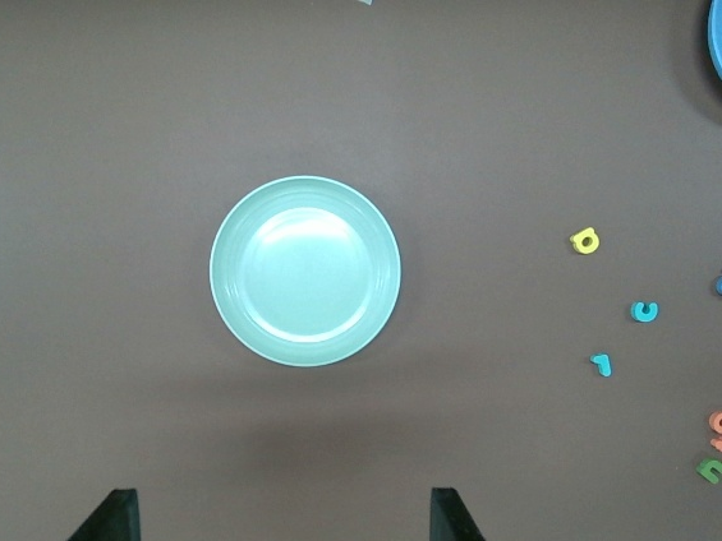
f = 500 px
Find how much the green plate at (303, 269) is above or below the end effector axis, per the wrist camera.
up by 7 cm
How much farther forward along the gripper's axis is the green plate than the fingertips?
37 cm
